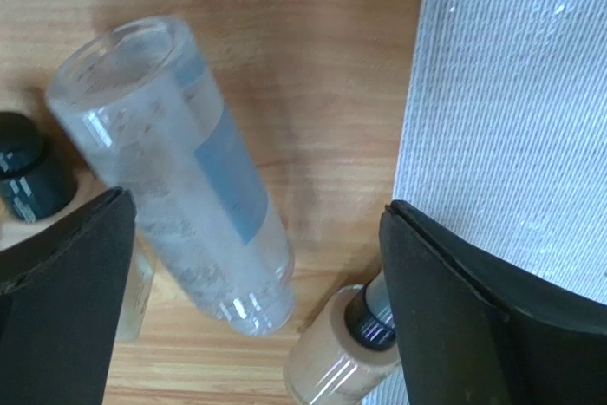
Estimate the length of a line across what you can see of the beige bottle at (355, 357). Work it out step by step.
True size: about 3.6 cm
Opposite edges: (319, 313), (379, 385)
Apparent size = sqrt((379 - 319)^2 + (385 - 313)^2) = 94 px
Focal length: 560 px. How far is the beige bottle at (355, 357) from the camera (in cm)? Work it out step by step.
Depth = focal length * true size / apparent size = 560 * 3.6 / 94 = 21.4 cm
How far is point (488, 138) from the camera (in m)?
0.175
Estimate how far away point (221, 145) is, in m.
0.147
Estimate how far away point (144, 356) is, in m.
0.292
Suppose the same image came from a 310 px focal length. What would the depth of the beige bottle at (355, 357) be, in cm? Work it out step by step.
Depth = focal length * true size / apparent size = 310 * 3.6 / 94 = 11.9 cm
